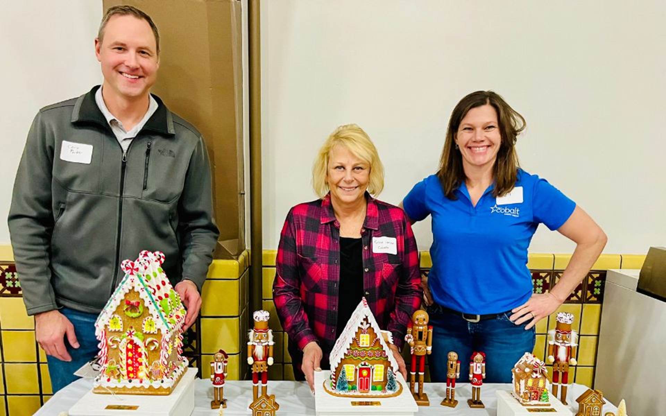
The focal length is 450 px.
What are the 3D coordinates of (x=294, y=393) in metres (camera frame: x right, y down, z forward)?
(-0.12, 0.60, 1.46)

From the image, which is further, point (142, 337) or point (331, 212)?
point (331, 212)

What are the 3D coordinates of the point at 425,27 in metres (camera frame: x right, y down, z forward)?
(0.43, -0.85, 2.11)

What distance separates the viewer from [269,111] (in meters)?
2.14

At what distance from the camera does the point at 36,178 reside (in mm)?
1490

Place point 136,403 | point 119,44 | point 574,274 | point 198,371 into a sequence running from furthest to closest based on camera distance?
point 198,371 → point 574,274 → point 119,44 → point 136,403

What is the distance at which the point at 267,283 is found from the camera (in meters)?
2.19

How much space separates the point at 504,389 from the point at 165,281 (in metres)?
1.12

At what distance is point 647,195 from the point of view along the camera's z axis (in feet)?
7.38

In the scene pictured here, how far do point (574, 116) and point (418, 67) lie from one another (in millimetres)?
804

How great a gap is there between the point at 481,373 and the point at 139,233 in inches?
47.4

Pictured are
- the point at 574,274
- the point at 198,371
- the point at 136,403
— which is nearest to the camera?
the point at 136,403

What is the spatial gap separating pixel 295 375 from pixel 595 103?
1888 millimetres

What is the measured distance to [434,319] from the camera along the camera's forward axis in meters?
1.72

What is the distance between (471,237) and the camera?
5.23 feet

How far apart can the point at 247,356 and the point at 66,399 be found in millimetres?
895

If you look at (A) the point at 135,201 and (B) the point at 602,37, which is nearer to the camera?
(A) the point at 135,201

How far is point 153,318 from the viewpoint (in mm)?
1247

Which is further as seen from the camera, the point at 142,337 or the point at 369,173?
the point at 369,173

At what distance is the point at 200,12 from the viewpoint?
1827 millimetres

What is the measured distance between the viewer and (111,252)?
60.2 inches

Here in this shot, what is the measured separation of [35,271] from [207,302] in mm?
667

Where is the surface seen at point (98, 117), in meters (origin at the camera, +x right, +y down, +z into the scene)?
(-0.78, -0.30, 1.50)
